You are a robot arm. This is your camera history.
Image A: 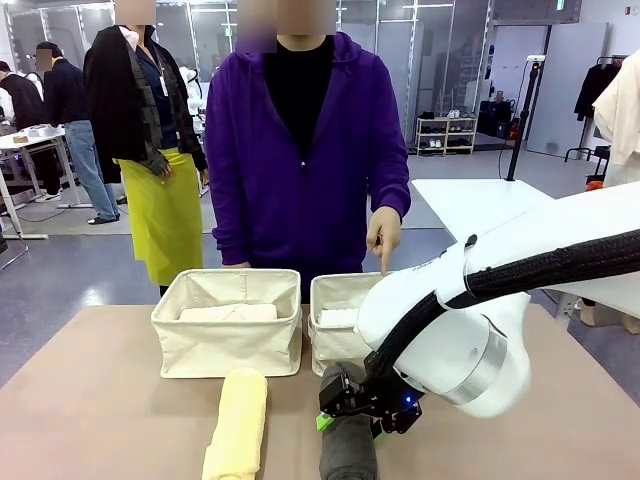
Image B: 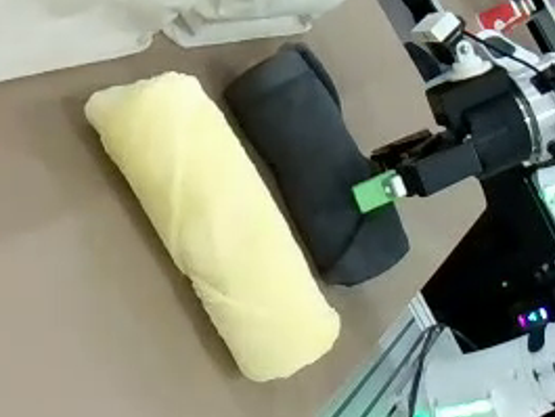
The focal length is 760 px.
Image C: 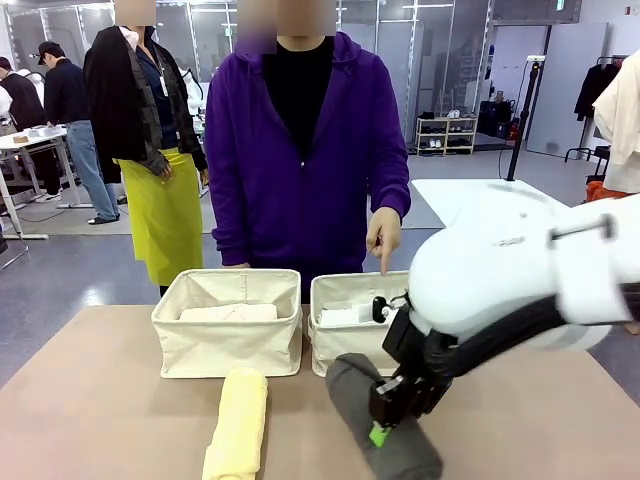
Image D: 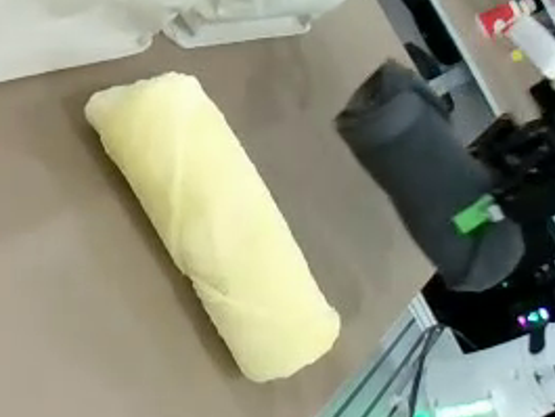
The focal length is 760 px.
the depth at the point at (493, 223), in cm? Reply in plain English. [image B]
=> The point at (493, 223) sits 199.7 cm from the camera.
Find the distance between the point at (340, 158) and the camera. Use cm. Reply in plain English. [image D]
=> The distance from the camera to the point at (340, 158) is 79.5 cm.
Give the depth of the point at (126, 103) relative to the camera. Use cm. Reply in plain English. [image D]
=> From where the picture was taken, the point at (126, 103) is about 47.8 cm away.
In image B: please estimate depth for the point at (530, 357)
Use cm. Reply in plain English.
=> The camera depth at the point at (530, 357) is 95.1 cm.
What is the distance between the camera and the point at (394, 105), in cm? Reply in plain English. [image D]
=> The camera depth at the point at (394, 105) is 59.6 cm.
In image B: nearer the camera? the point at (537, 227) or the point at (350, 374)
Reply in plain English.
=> From the camera's viewpoint, the closer of the point at (537, 227) and the point at (350, 374) is the point at (350, 374).
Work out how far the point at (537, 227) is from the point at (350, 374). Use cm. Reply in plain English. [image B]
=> A string stretched from the point at (537, 227) to the point at (350, 374) would measure 142.6 cm.
